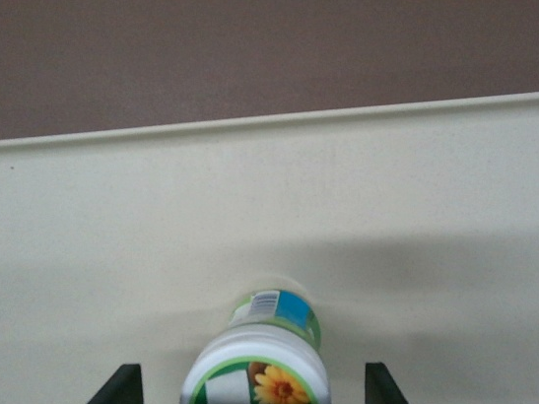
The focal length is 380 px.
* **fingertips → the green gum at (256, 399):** 23 mm
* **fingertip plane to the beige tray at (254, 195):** 61 mm
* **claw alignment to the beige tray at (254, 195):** Left: 4 mm; up: 68 mm
